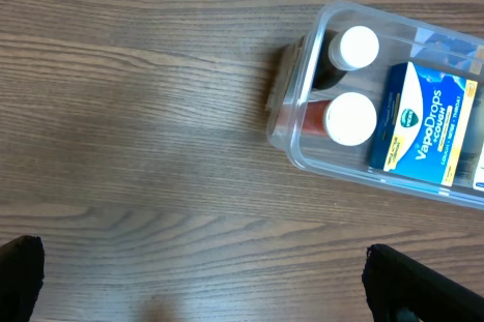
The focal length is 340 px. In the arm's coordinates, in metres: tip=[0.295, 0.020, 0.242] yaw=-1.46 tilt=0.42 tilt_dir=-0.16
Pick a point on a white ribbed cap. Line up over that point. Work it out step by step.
White ribbed cap: at (353, 44)
Where the gripper would land: (171, 157)
Gap right in the image: about 0.123 m
Gap up in the image: about 0.093 m
Image right, in the arm's axes = (cos(yaw), sin(yaw)) = (cos(-1.46), sin(-1.46)) = (0.111, -0.994)
Image up, in the arm's axes = (-sin(yaw), cos(yaw)) = (0.994, 0.111)
Move = gap right * image right + gap up * image up = 0.123 * (0.111, -0.994) + 0.093 * (0.994, 0.111) = (0.106, -0.112) m
Goal = tip + move = (0.295, 0.020) + (0.106, -0.112) = (0.401, -0.092) m
Length of the move = sqrt(0.106^2 + (-0.112)^2) = 0.154 m
Lined up to begin with (within 0.02 m)? 0.154 >= 0.02, so no
